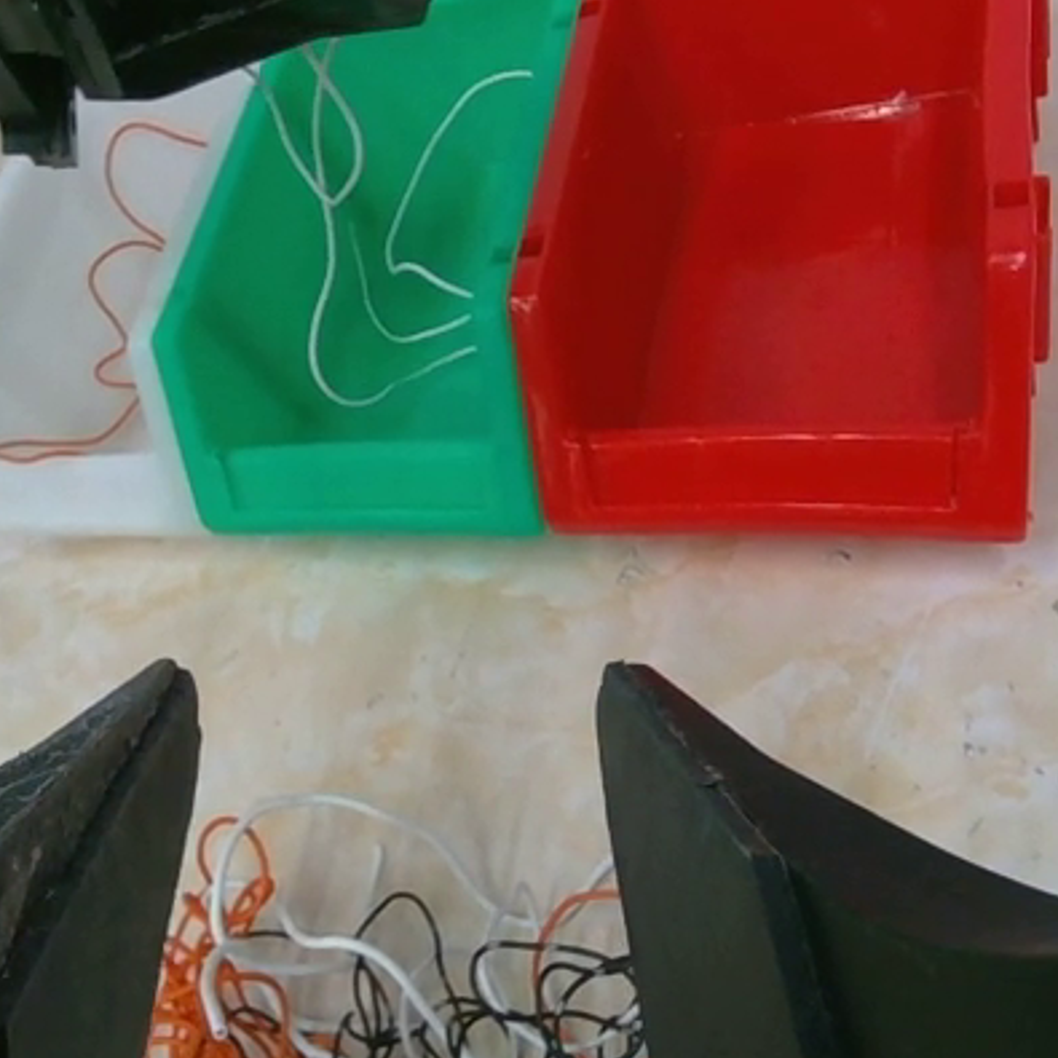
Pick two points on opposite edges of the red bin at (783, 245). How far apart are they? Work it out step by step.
True size ≈ 12.2 cm
Edges: (534, 206), (1048, 206)
Size in the image = 1048 - 534 = 514 px
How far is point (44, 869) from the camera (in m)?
0.09
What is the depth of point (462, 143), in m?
0.43
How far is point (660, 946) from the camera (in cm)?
11.2
